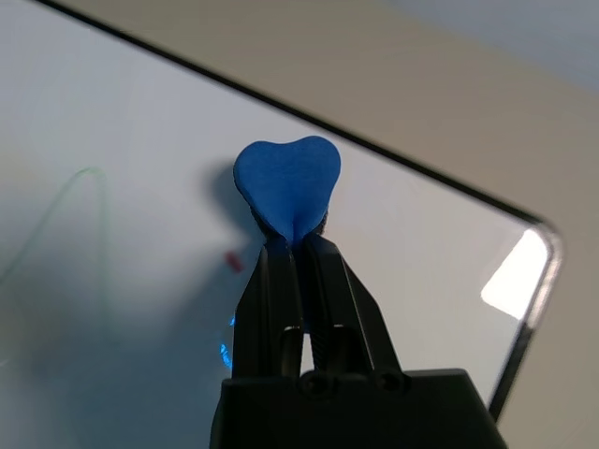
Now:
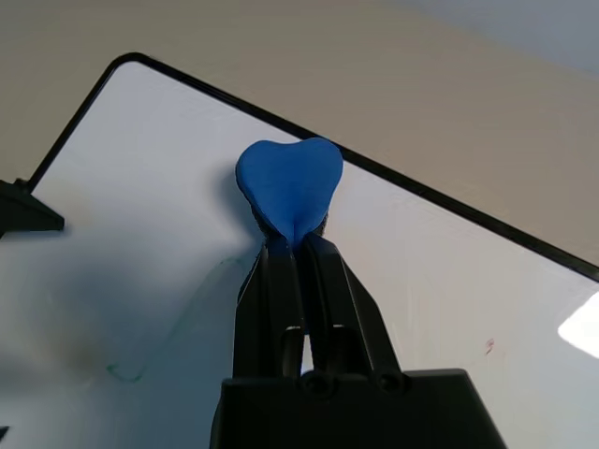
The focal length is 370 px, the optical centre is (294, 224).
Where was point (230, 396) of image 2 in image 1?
on the gripper
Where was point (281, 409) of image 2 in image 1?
on the gripper
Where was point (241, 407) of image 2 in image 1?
on the gripper
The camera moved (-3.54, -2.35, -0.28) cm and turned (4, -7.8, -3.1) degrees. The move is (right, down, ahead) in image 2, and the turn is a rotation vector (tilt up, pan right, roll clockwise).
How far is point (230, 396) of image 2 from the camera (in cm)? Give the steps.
Match in image 1: it moves with the camera, so can't triangulate
Depth ≈ 6.4 cm
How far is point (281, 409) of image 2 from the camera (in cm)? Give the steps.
Match in image 1: it moves with the camera, so can't triangulate
Depth ≈ 6.3 cm
